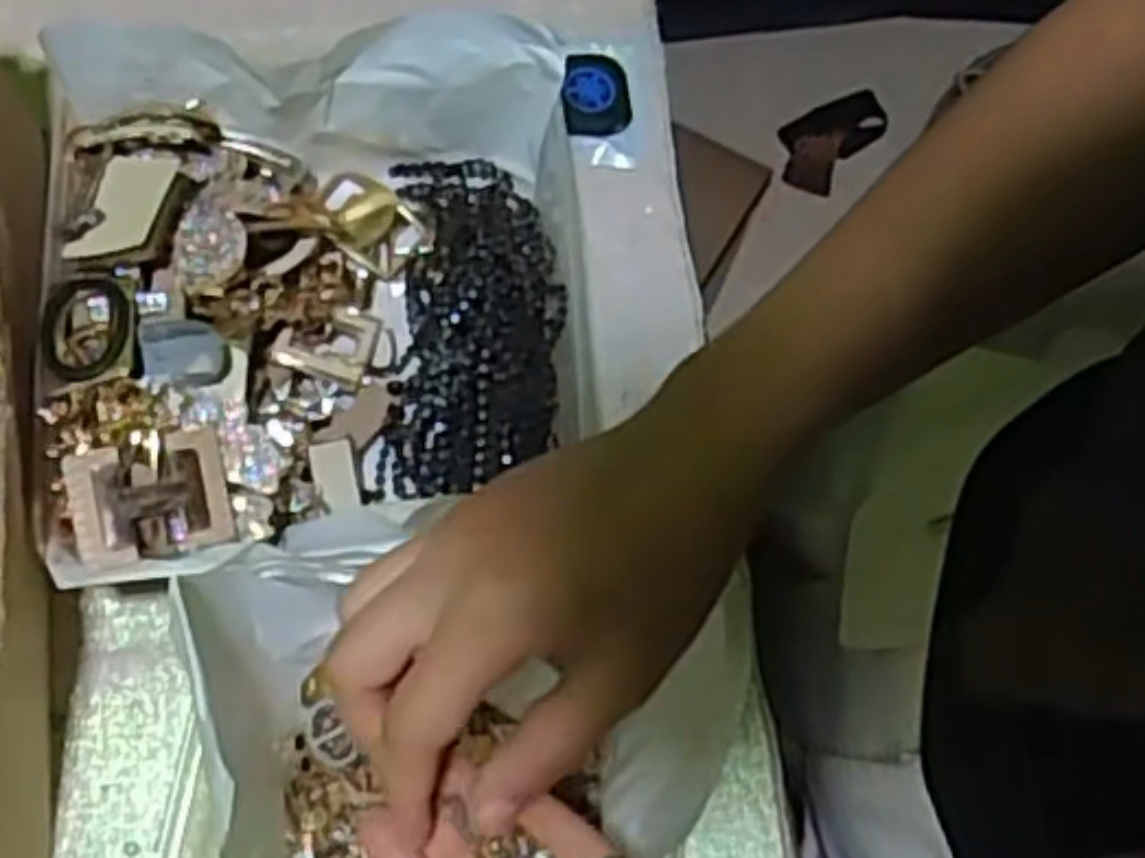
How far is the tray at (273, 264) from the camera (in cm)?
50.0
